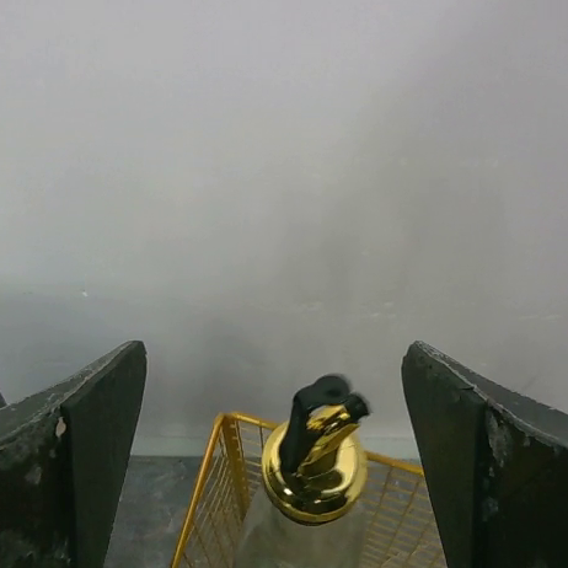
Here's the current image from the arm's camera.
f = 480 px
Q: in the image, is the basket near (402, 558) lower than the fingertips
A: Yes
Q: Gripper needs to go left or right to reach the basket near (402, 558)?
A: Right
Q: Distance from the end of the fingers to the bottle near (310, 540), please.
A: Roughly 8.0 cm
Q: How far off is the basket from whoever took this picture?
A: Roughly 40.7 cm
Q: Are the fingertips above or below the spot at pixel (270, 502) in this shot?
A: Above
